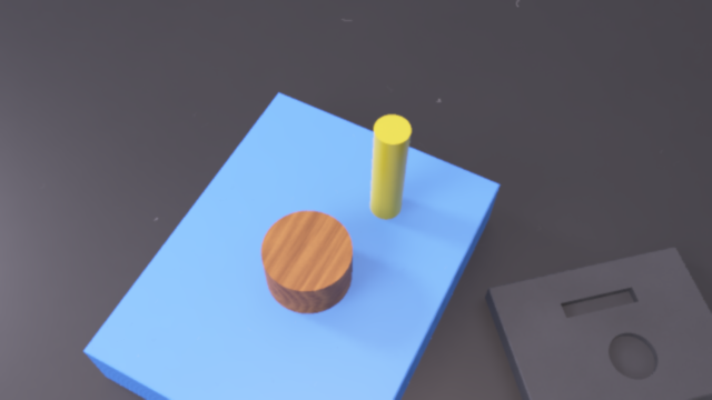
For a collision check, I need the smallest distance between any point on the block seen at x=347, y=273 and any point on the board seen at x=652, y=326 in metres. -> 0.012
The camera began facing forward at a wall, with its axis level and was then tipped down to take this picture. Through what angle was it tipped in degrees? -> 58
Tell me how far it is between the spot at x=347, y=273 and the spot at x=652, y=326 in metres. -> 0.118
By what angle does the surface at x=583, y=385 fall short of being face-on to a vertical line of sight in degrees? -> 0
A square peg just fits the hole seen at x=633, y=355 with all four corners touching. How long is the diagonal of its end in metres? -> 0.018
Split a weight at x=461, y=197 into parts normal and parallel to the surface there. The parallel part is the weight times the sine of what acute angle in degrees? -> 0
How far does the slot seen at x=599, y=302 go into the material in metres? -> 0.004
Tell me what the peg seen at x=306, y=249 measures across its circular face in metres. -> 0.031
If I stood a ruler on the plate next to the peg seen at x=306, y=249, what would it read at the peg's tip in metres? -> 0.019
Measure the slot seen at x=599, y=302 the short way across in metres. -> 0.006
